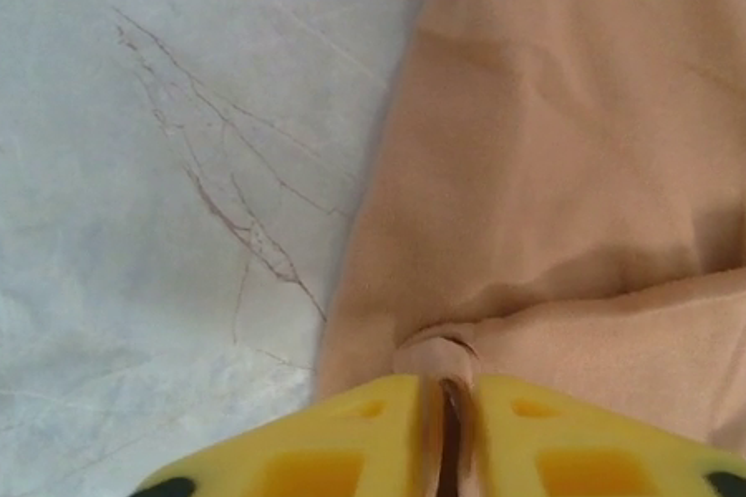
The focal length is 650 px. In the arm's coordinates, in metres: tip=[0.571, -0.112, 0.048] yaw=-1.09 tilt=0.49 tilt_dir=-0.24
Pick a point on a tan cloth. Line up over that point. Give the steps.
Tan cloth: at (675, 194)
Going straight down, the gripper lands at: (448, 408)
Error right in the picture ≈ 0.050 m
Error up in the picture ≈ 0.026 m
Picture right, in the arm's axes = (cos(yaw), sin(yaw)) = (cos(-1.09), sin(-1.09)) = (0.462, -0.887)
Picture up, in the arm's axes = (-sin(yaw), cos(yaw)) = (0.887, 0.462)
Move = error right × picture right + error up × picture up = 0.050 × (0.462, -0.887) + 0.026 × (0.887, 0.462) = (0.046, -0.032) m
Goal = tip + move = (0.571, -0.112) + (0.046, -0.032) = (0.617, -0.144) m
Length of the move = √(0.046² + (-0.032)²) = 0.056 m
Lined up already (within 0.02 m)? 0.056 ≥ 0.02, so no
